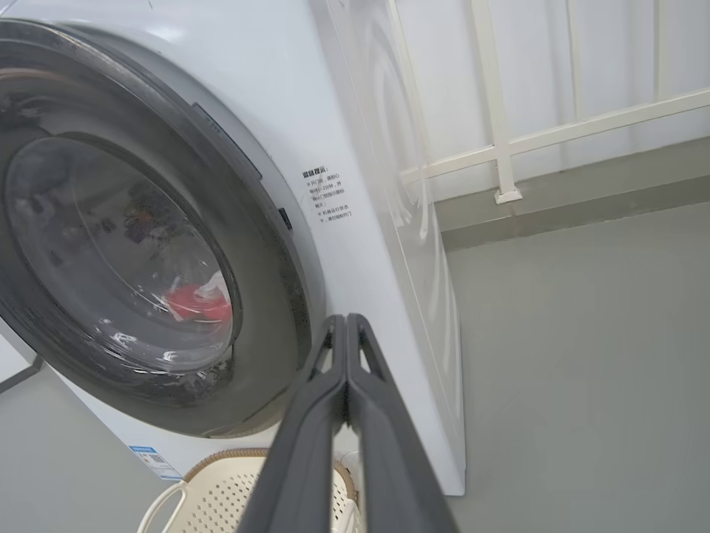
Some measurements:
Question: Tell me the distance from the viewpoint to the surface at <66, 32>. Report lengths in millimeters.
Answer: That's 239 mm.

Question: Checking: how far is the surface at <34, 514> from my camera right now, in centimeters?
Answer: 73.9 cm from the camera.

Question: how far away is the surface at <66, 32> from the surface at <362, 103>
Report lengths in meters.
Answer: Roughly 0.217 m.

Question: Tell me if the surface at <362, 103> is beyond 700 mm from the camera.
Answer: Nope.

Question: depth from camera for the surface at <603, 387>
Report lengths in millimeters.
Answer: I'd say 602 mm.

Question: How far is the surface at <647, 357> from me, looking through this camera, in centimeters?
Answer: Depth: 62.5 cm.

